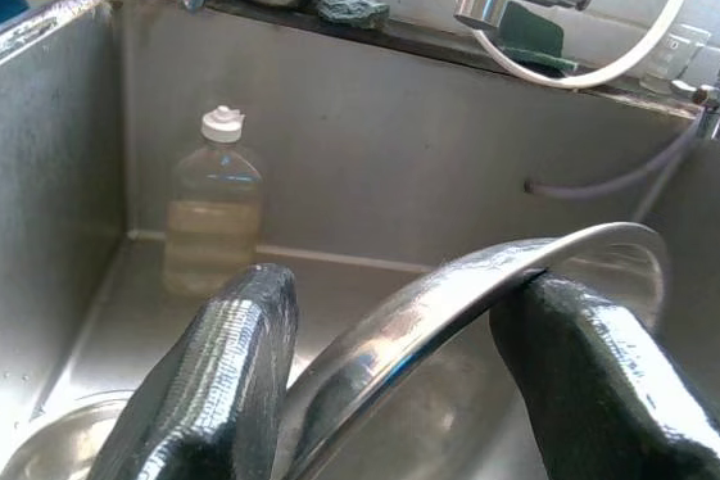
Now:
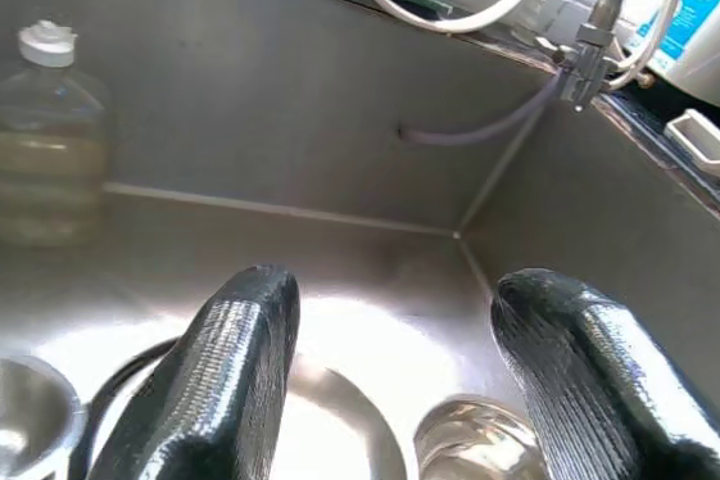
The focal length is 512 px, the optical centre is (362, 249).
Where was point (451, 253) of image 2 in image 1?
hidden
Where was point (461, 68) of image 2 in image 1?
[589, 121]
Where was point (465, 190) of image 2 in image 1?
hidden
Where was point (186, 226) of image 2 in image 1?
[324, 283]
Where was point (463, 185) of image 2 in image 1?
hidden
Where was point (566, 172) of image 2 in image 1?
[717, 220]
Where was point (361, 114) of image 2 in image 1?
[488, 172]
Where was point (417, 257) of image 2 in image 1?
hidden
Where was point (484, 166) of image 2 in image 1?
[619, 219]
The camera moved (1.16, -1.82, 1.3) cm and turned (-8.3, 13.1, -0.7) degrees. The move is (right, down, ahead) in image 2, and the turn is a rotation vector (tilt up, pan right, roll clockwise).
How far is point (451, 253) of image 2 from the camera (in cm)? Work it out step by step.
Match in image 1: hidden, so can't triangulate
Estimated depth ≈ 60.5 cm
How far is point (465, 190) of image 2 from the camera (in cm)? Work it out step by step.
Match in image 1: hidden, so can't triangulate
Estimated depth ≈ 58.0 cm
